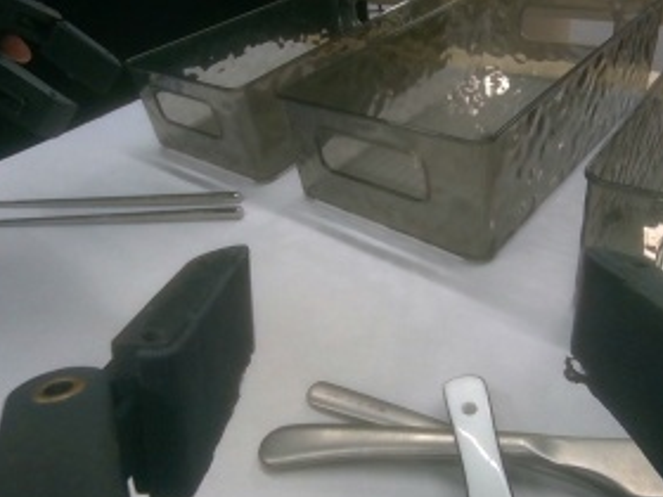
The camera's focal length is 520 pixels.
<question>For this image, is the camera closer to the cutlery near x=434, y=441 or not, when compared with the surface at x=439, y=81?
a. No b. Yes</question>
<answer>b.</answer>
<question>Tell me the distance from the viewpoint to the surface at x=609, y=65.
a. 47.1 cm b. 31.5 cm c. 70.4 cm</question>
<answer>b.</answer>
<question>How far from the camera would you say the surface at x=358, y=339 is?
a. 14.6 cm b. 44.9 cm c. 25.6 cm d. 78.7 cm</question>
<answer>c.</answer>
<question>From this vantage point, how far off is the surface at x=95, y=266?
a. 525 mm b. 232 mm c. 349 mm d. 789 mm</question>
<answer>c.</answer>
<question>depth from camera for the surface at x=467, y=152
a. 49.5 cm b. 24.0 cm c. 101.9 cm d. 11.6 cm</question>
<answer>b.</answer>
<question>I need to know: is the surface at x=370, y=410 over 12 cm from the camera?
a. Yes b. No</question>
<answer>a.</answer>
